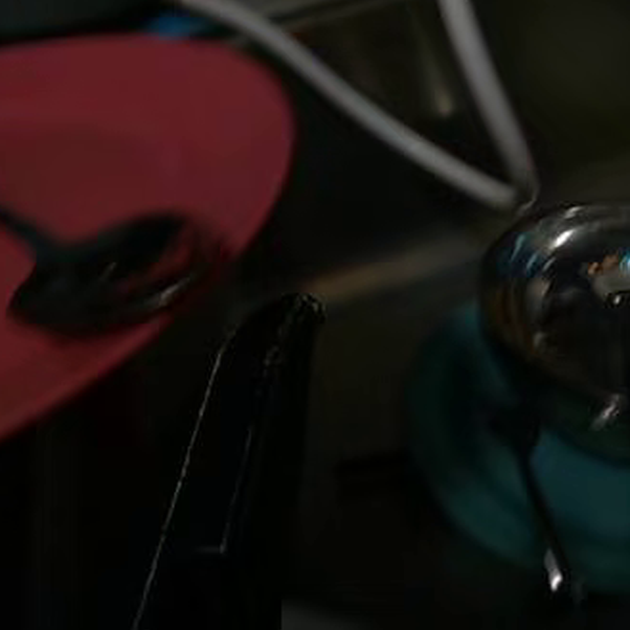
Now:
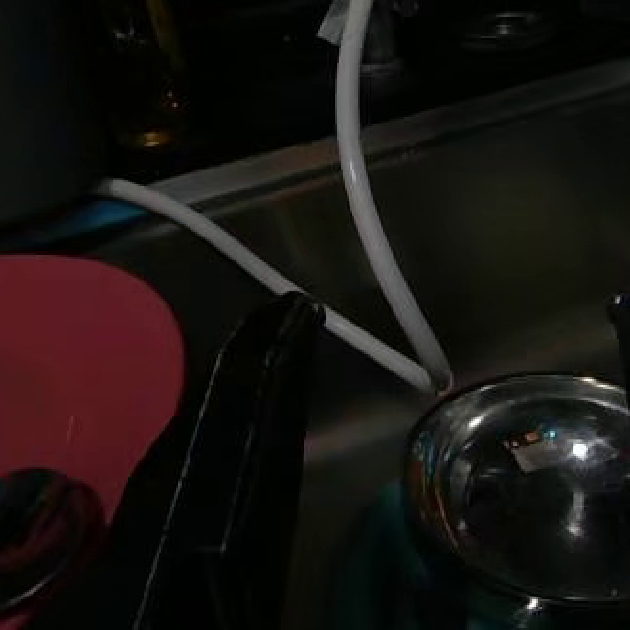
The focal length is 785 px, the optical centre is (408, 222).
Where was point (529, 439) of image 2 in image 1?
[608, 262]
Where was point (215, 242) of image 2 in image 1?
[290, 54]
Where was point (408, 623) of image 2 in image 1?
[483, 430]
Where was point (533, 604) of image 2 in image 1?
[609, 410]
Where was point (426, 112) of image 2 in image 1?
out of view
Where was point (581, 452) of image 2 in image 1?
out of view
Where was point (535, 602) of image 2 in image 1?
[611, 408]
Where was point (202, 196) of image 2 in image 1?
[275, 7]
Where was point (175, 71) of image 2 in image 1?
out of view
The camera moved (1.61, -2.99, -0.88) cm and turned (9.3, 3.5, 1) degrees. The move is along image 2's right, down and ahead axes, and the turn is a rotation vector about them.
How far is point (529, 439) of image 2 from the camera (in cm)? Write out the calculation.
In image 1: (608, 262)
Lens distortion: small
With the camera's turn undone = (608, 262) rotated by (-9.3, -3.5, -1) degrees = (563, 387)
Disparity in y = 387 - 439 = -52 px
Pixels from centre = 387 - 222 = 165 px
Depth = (focal length * move down - pixels from centre * move ahead) / disparity = (785 * (-2.99) - 165 * (-0.88)) / (-52) = (-2347.15 - (-145.2)) / (-52) = -2201.95 / (-52) = 42.3 cm
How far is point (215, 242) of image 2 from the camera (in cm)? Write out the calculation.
In image 1: (290, 54)
Lens distortion: small
With the camera's turn undone = (290, 54) rotated by (-9.3, -3.5, -1) degrees = (242, 185)
Disparity in y = 185 - 242 = -57 px
Pixels from centre = 185 - 222 = -37 px
Depth = (focal length * move down - pixels from centre * move ahead) / disparity = (785 * (-2.99) - (-37) * (-0.88)) / (-57) = (-2347.15 - 32.56) / (-57) = -2379.71 / (-57) = 41.7 cm
